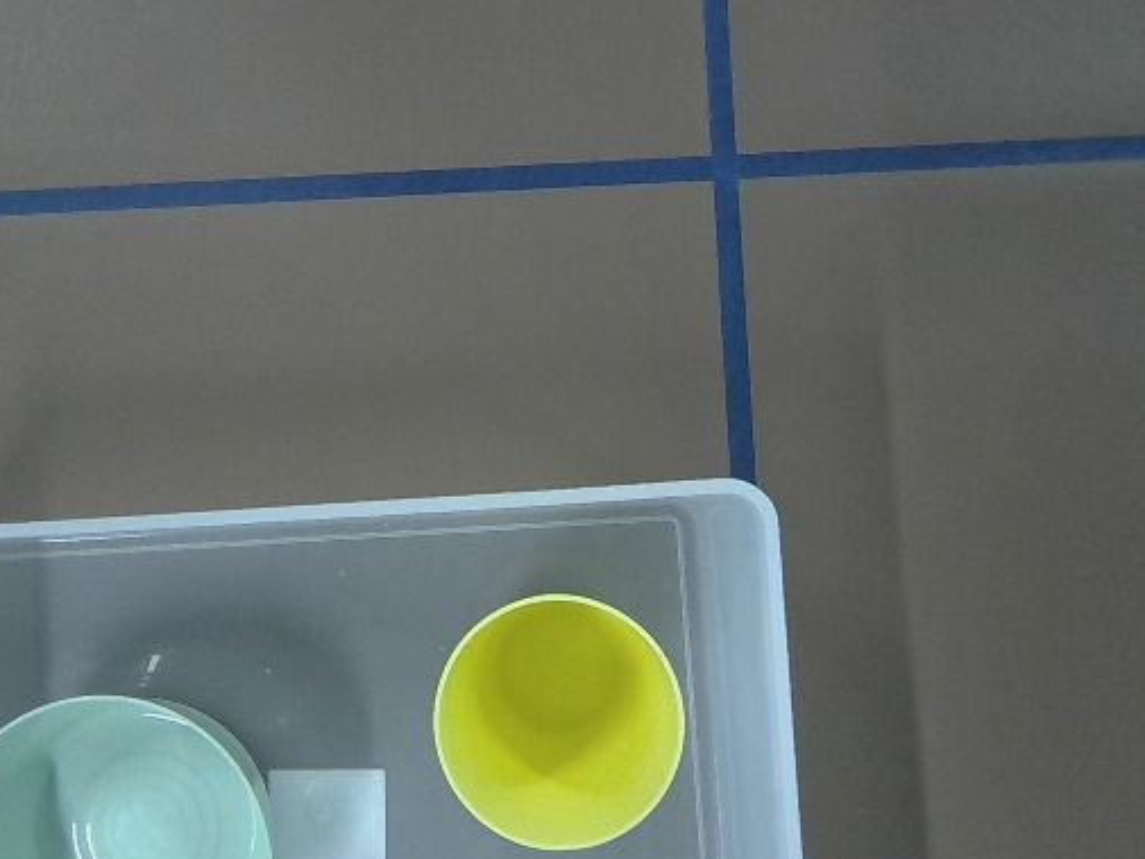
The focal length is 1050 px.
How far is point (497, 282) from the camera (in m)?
0.420
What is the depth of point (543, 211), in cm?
42.1
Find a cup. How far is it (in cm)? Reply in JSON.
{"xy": [561, 724], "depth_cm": 40.2}
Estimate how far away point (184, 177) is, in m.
0.425
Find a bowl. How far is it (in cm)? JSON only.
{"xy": [103, 828], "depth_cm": 40.7}
